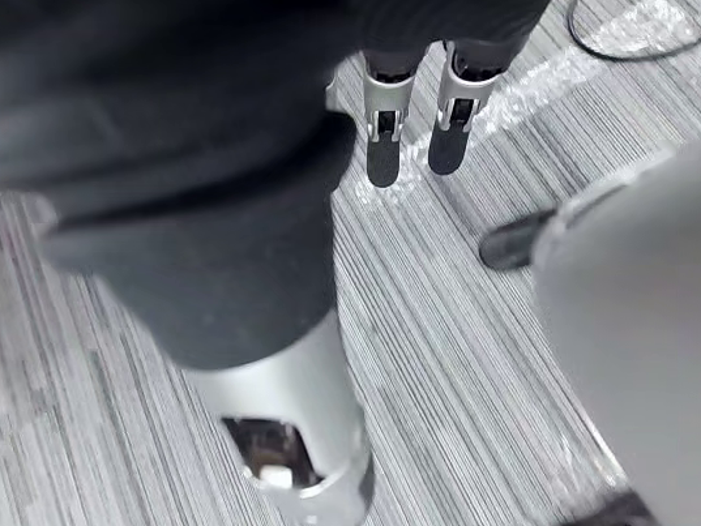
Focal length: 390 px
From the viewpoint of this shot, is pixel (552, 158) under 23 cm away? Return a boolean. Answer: False
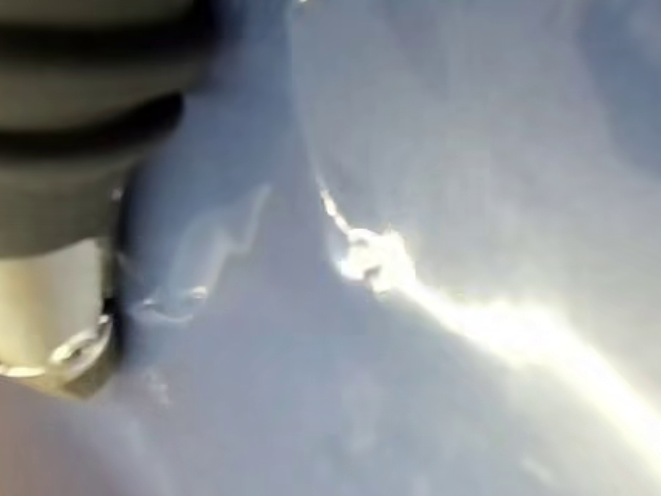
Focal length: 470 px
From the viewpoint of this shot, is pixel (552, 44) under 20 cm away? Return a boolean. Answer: True
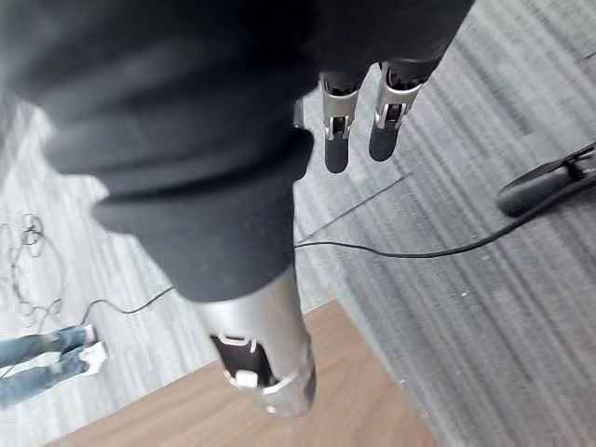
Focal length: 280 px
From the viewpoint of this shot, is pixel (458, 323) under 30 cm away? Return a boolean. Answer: False
